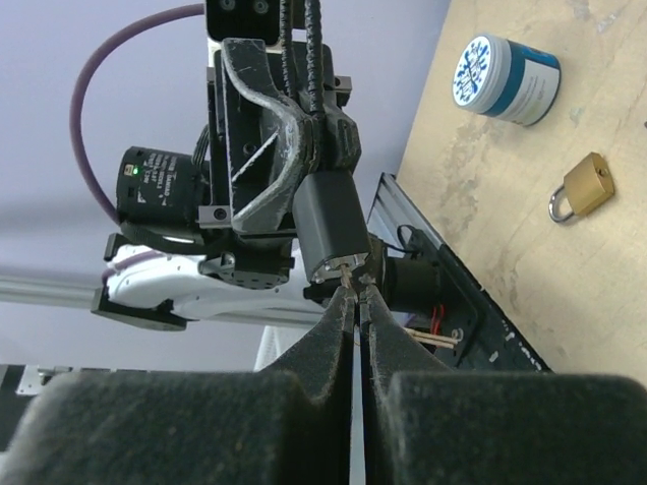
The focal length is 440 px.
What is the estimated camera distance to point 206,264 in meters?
0.384

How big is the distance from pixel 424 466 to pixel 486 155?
472mm

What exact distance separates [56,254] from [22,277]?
6.9 centimetres

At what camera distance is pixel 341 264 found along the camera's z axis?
150 millimetres

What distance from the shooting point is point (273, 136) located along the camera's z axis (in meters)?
0.186

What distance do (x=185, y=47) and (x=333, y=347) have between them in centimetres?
62.2

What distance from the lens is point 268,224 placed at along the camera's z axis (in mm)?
202

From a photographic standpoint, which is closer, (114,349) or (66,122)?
(66,122)

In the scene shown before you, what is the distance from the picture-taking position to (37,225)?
2.351 ft

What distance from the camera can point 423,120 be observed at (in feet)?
2.075

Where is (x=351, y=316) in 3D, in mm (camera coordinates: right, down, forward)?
(7, 19, 113)

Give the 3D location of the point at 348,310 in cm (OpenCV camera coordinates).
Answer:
(0.7, 1.8, 11.7)

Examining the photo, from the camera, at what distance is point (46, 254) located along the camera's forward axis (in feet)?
2.438

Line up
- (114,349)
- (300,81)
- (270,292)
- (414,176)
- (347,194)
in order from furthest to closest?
(114,349)
(414,176)
(270,292)
(300,81)
(347,194)

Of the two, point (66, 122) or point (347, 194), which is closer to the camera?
point (347, 194)

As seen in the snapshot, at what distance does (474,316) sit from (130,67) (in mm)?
545

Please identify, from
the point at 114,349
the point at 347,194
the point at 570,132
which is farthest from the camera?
the point at 114,349

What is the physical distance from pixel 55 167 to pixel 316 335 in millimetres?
705

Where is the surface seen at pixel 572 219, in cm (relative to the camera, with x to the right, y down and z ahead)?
(19.4, -1.8, 32.8)

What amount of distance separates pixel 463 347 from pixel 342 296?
13.52 inches

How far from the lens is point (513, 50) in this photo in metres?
0.351

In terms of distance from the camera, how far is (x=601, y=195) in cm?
29.1

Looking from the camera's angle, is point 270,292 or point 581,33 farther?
point 270,292
